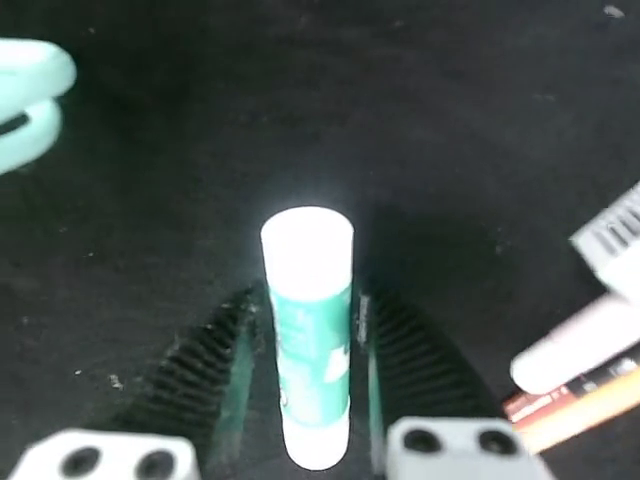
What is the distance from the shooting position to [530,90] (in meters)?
0.094

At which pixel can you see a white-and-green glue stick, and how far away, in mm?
(307, 345), 116 mm

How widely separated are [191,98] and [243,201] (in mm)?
27

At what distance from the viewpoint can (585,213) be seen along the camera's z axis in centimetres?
10.7

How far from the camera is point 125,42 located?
3.85 inches

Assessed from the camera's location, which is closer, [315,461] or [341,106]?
[341,106]

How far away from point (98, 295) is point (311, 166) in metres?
0.079

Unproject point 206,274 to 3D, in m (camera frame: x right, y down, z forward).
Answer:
(-0.031, 0.011, 0.129)

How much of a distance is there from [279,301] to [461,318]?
0.172 feet

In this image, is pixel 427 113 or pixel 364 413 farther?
pixel 364 413

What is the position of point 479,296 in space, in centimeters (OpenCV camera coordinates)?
(4.5, 1.7, 12.3)

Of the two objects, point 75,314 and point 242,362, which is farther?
point 75,314

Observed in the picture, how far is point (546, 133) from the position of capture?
98 millimetres

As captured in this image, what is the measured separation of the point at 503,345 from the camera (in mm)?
131

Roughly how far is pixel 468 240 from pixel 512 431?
0.157 feet

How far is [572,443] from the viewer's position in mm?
151

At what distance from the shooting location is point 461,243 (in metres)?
0.115

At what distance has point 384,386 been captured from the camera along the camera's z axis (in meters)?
0.091
